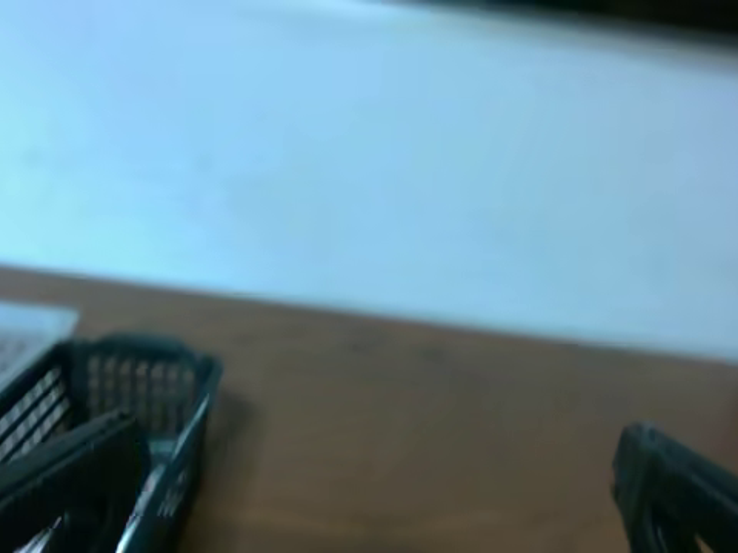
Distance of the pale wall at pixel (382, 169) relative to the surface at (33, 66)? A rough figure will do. About 16 in
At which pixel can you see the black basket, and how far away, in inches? (160, 390), 15 in
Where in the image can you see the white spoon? I can't find the white spoon in this picture.
